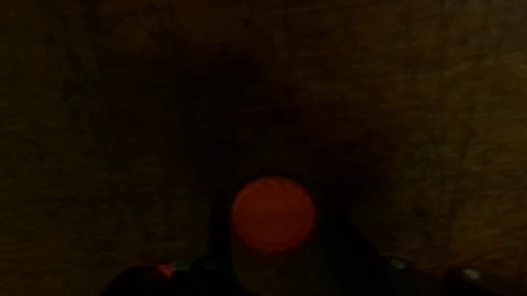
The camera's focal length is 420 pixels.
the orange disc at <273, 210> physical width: 3.1 centimeters
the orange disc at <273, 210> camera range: 15.8 centimeters
